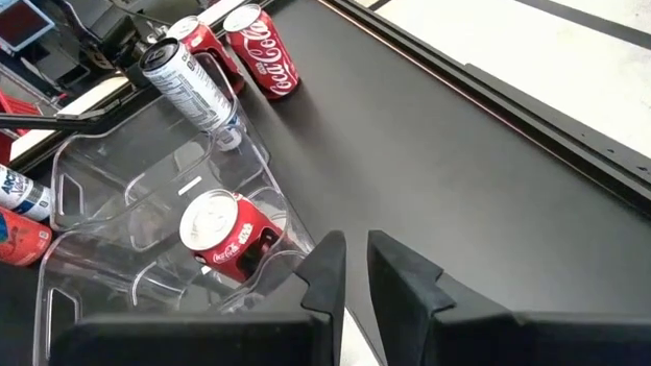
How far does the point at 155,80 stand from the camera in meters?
0.369

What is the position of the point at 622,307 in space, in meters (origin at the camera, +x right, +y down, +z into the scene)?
(0.229, 0.096, 0.259)

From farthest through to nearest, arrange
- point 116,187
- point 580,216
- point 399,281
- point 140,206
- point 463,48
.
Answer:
point 463,48, point 116,187, point 140,206, point 580,216, point 399,281

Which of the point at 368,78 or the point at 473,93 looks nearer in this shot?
the point at 473,93

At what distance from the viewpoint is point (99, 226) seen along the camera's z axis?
1.258 feet

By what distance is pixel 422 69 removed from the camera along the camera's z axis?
1.508ft

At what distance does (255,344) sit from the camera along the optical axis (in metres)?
0.035

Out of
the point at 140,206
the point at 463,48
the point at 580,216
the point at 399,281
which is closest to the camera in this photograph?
the point at 399,281

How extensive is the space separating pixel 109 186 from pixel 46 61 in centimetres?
264.1

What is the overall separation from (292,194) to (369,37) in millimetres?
293

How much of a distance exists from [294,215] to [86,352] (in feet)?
1.198

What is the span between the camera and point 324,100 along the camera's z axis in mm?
491

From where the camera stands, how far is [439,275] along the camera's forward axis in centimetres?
7.3

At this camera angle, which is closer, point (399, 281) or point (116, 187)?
point (399, 281)

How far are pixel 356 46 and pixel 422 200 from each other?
0.297 metres

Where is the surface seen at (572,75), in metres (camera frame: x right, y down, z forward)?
(1.017, -0.443, 1.380)

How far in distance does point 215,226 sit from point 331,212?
15.5 cm

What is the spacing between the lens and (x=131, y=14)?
0.597 metres

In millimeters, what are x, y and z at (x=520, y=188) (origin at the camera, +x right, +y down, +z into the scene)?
(192, 5, 333)

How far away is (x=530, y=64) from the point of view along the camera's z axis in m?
1.478

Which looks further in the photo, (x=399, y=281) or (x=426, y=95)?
(x=426, y=95)

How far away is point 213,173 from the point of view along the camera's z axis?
476mm

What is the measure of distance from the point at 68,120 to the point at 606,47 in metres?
1.882
